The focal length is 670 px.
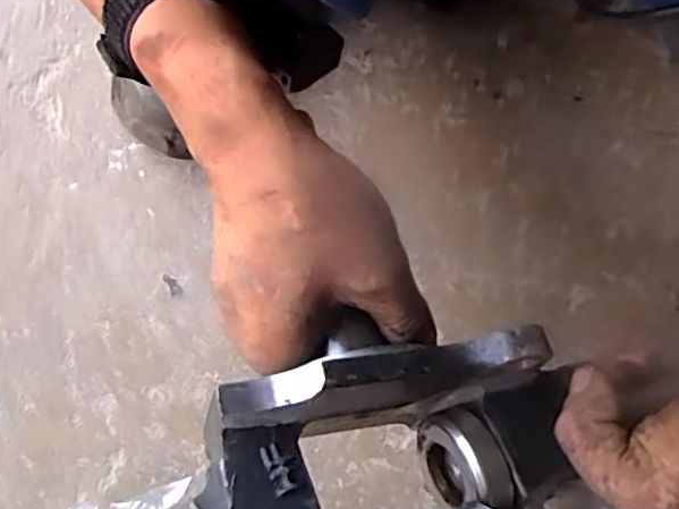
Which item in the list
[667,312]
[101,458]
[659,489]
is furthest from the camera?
[667,312]

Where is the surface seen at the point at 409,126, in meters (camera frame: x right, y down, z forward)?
(0.049, -0.093, 0.496)

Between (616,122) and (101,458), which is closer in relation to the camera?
(101,458)

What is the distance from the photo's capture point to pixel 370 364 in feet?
0.824

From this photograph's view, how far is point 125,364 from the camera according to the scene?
1.418 ft

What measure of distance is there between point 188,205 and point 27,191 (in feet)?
0.383

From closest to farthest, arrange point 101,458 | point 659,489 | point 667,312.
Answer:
point 659,489
point 101,458
point 667,312

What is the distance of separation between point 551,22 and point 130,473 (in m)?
0.433

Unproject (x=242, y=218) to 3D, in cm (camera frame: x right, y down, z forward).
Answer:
(-3.8, -1.4, 25.5)

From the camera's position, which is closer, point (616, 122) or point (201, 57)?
point (201, 57)

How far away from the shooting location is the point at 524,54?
0.507m

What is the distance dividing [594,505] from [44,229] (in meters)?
0.369

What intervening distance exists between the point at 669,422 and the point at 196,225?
1.007 feet

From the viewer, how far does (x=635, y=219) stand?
488mm

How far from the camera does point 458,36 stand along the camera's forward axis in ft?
1.667

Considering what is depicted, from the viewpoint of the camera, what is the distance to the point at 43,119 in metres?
0.469

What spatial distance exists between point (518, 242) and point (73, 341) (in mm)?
313

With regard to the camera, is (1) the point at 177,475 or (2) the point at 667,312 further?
(2) the point at 667,312

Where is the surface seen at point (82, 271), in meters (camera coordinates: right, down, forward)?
(-0.178, 0.012, 0.447)

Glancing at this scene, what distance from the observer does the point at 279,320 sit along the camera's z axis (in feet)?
0.841

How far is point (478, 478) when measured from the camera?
26.4cm

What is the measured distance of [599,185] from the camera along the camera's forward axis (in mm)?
491

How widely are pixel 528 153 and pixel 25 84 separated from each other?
0.370m
